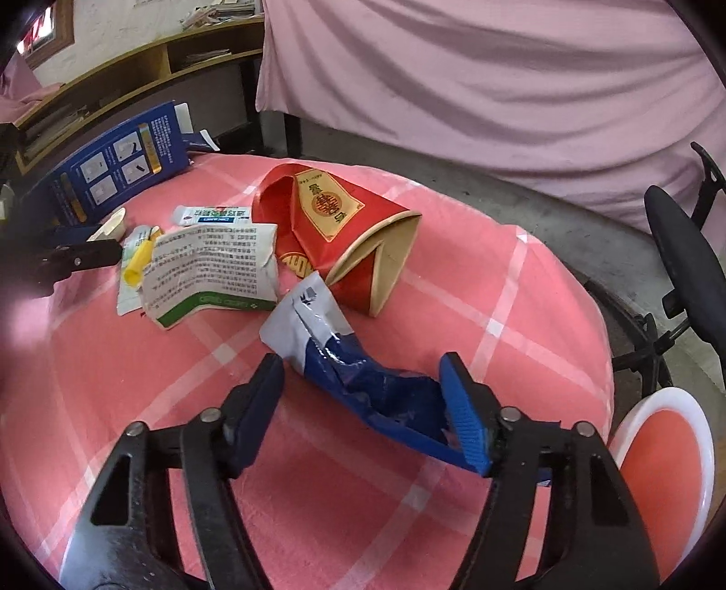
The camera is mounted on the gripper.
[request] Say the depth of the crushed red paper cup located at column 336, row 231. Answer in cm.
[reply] Roughly 13.0 centimetres.
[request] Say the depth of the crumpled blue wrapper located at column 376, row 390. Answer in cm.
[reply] Roughly 9.7 centimetres.
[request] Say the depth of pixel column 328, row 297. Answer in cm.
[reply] Roughly 10.8 centimetres.
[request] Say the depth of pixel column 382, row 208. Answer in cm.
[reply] Roughly 13.1 centimetres.
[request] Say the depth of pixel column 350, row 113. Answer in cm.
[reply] Roughly 82.5 centimetres.
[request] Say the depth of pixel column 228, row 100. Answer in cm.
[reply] Roughly 99.4 centimetres.
